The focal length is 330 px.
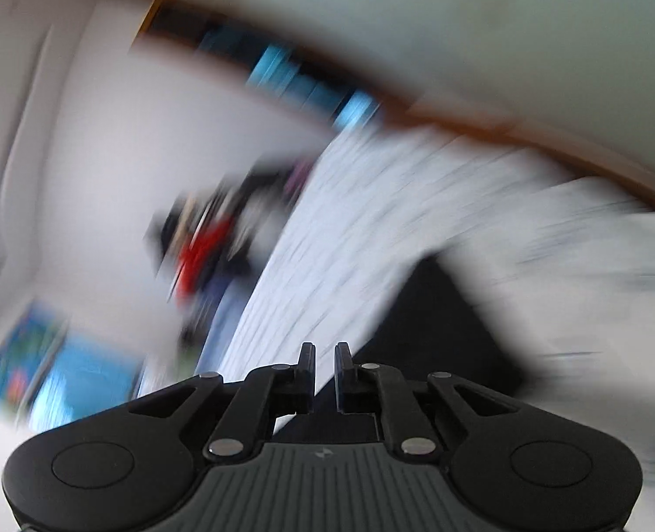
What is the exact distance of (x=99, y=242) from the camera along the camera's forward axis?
8.996 ft

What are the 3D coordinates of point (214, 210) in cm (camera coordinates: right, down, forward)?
(-88.2, -44.3, 245.2)

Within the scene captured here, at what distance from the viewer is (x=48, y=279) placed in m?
2.815

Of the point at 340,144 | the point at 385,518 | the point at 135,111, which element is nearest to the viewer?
the point at 385,518

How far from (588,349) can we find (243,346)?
73.8cm

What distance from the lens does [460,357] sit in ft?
0.587

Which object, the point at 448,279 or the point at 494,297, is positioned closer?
the point at 494,297

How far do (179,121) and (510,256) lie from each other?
291.6cm

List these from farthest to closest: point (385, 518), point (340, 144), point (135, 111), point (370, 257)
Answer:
point (135, 111)
point (340, 144)
point (370, 257)
point (385, 518)

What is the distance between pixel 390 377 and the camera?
0.085 metres

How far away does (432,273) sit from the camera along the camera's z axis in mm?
237

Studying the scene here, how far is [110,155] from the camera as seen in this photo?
2.419 metres

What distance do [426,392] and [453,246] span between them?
0.165 metres

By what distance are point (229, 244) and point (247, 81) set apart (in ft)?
4.573

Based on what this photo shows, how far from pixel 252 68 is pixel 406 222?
2.730 m

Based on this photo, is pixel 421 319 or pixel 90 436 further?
pixel 421 319

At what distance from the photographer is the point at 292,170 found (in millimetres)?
2520

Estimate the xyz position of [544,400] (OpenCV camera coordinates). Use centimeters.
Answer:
(10.0, 6.0, 11.8)

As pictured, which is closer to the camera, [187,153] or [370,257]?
[370,257]

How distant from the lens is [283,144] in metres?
2.692

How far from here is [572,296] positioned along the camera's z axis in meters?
0.125

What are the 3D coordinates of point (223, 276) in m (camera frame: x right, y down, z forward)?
(-0.750, 0.074, 2.290)

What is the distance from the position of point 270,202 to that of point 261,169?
408 mm
